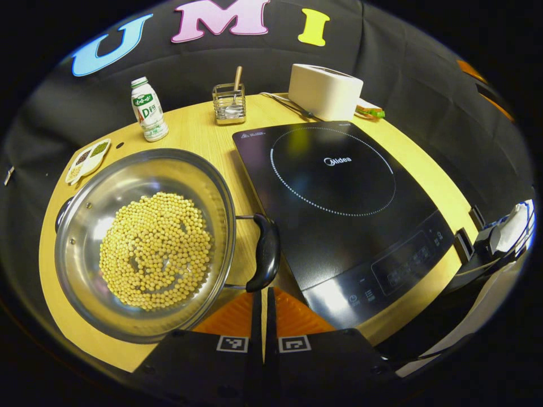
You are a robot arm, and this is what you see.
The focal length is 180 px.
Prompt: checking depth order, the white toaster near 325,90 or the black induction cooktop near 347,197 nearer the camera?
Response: The black induction cooktop.

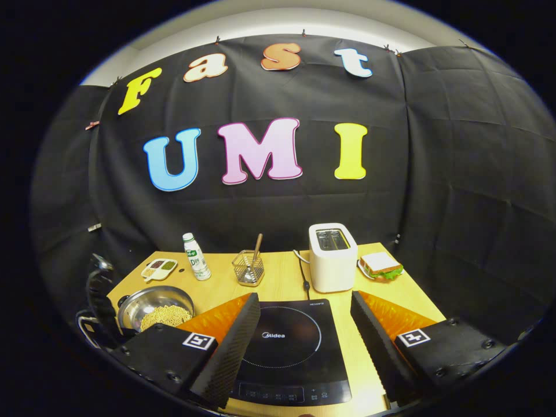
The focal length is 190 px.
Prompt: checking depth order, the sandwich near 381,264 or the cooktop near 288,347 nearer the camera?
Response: The cooktop.

